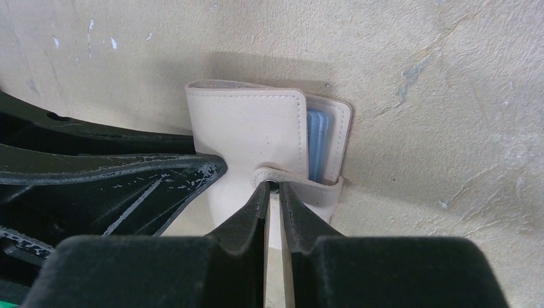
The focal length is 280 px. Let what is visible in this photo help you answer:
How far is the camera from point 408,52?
111 mm

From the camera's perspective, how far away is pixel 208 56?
15.7 cm

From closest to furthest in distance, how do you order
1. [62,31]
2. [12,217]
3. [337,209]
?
[12,217] < [337,209] < [62,31]

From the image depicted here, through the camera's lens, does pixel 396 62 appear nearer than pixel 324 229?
No

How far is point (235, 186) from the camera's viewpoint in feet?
0.56

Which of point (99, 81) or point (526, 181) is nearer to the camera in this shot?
point (526, 181)

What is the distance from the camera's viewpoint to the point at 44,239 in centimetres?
11.6

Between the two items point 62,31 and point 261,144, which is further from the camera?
point 62,31

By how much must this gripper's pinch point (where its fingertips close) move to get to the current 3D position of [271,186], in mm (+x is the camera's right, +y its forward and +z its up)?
(-1, 5, 0)

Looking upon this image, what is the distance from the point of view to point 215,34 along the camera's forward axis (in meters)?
0.15

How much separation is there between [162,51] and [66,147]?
0.257ft

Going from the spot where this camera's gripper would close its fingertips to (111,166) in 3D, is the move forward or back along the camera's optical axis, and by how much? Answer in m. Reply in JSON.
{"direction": "back", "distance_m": 0.028}

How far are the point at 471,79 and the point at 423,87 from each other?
0.02 meters

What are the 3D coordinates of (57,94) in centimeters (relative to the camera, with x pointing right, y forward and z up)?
(-20.3, 25.4, 6.0)

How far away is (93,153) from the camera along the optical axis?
0.457ft

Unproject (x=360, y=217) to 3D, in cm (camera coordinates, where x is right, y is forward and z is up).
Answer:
(4.8, 16.0, -3.3)

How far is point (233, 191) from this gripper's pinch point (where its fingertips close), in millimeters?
35

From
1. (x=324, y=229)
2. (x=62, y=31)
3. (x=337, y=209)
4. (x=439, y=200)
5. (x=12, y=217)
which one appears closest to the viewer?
(x=324, y=229)

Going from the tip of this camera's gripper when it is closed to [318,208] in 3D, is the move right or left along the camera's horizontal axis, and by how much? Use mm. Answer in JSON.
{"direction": "right", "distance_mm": 24}

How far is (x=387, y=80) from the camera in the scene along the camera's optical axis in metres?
0.12

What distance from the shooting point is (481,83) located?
105 mm

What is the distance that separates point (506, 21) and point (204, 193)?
0.20 m

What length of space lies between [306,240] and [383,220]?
0.10 meters

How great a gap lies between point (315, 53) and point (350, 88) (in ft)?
0.07

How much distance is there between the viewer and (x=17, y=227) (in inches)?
4.22

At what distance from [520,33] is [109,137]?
0.18m

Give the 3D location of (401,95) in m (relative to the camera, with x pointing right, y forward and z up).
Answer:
(0.054, 0.120, 0.027)
